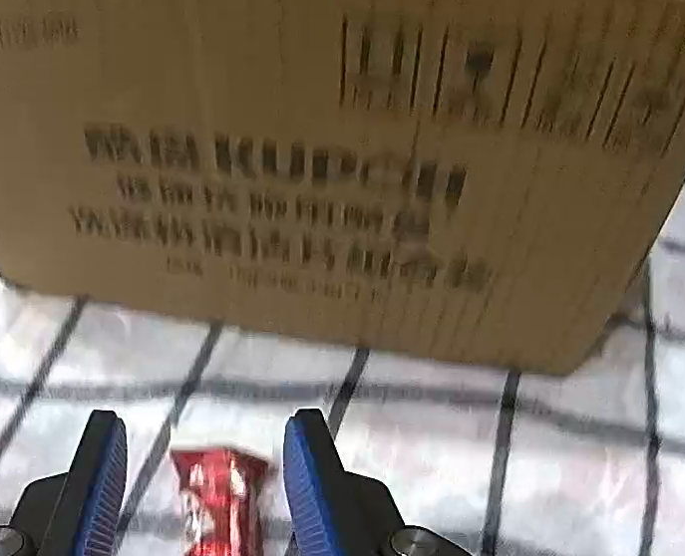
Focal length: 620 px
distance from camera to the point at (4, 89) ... 15 centimeters.
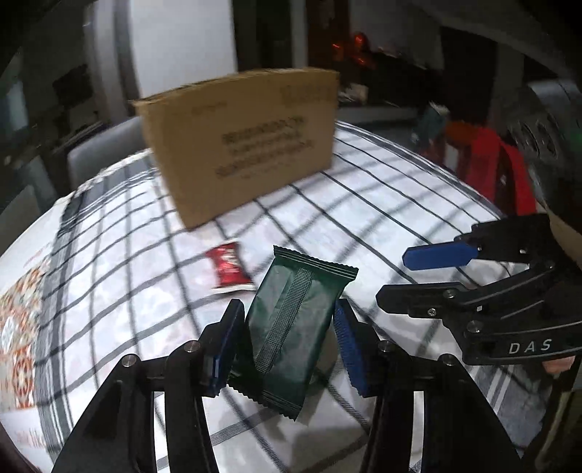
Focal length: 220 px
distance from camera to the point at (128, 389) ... 5 centimeters.
